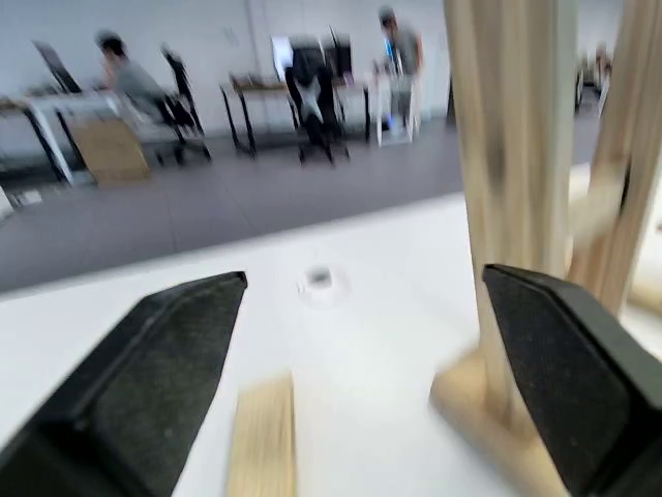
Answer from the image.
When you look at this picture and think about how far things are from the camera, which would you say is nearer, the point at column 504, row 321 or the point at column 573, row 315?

the point at column 573, row 315

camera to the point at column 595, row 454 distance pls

approx. 2.2 in

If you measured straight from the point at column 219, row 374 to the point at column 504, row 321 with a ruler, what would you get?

approx. 3.1 in

